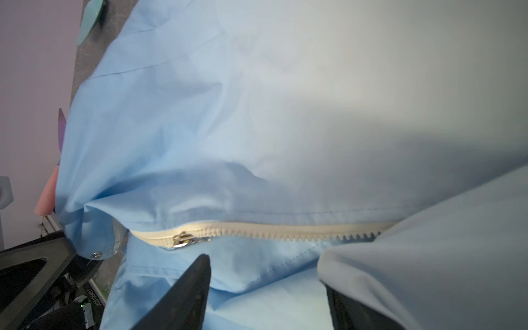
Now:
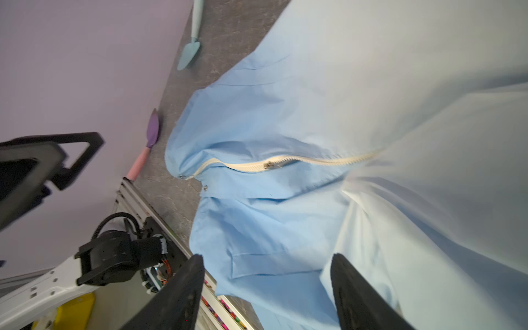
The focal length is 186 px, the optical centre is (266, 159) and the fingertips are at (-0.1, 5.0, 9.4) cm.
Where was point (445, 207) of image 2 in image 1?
out of view
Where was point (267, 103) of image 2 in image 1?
[189, 97]
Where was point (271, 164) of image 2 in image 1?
[188, 236]
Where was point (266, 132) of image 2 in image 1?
[193, 154]
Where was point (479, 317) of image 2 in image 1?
out of view
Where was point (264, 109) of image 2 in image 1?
[184, 110]
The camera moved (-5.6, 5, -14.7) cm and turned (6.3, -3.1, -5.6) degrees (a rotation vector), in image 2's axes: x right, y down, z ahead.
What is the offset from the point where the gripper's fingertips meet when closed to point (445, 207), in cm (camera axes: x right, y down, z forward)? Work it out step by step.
Same point in image 1: out of view, so can't triangulate
Estimated depth ≈ 14.2 cm
Right of the camera ≈ 13.7 cm
Down from the camera ≈ 3.5 cm
From the fingertips = (right, down, depth) − fingertips = (13.7, 3.5, 14.2) − (-0.1, 5.0, 9.4) = (13.8, -1.5, 4.8) cm
If I closed now, would that point be between the fingertips? no
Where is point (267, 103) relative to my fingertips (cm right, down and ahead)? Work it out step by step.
Same point in image 1: (189, 97)
Lens distortion: small
With the camera's turn undone = (189, 97) rotated by (-6.3, 3.1, 5.6) degrees = (208, 114)
Shift in x = 208 − 267 = -59 px
Pixels from centre = 208 − 266 = -58 px
Depth = (focal length × move right − pixels from centre × move ahead) ÷ shift = (186 × (-5.6) − (-58) × (-14.7)) ÷ (-59) = (-1041.6 − 852.6) ÷ (-59) = -1894.2 ÷ (-59) = 32.1 cm
Right of the camera ≈ 0.2 cm
Down from the camera ≈ -8.9 cm
From the fingertips = (right, down, depth) − fingertips = (0.2, -8.9, 32.1) − (-0.1, 5.0, 9.4) = (0.3, -13.9, 22.7) cm
If I closed now, would that point be between the fingertips? no
